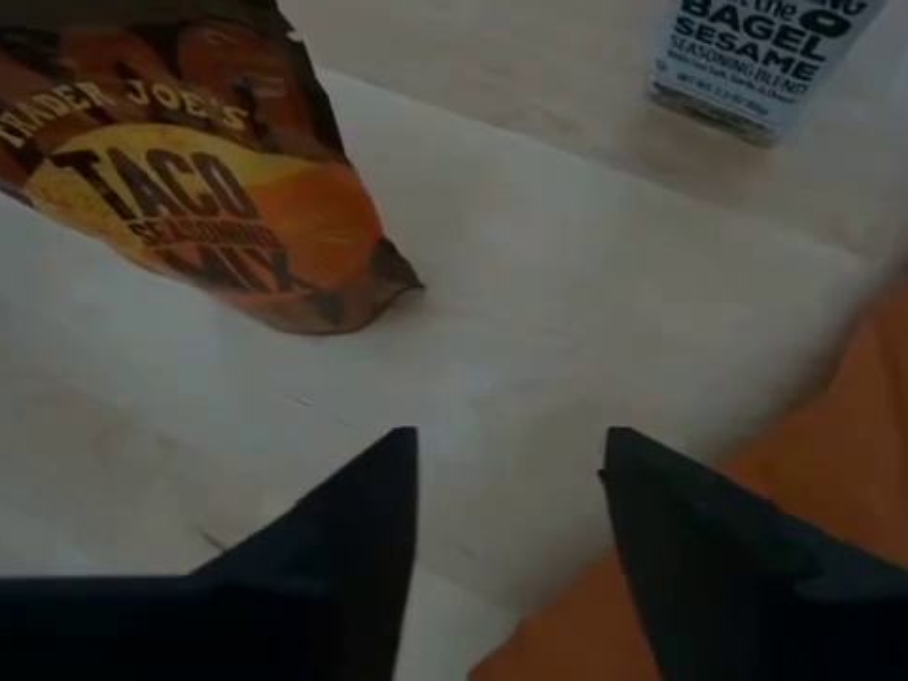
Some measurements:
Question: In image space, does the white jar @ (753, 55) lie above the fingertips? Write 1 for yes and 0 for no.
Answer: 1

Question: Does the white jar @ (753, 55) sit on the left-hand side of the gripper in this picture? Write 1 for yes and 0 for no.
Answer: 0

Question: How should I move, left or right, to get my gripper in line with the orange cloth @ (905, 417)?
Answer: right

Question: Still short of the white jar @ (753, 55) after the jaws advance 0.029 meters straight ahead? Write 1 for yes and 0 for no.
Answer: 1

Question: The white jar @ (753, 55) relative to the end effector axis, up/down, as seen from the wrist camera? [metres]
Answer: 0.068 up

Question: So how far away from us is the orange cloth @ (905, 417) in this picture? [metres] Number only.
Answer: 0.151

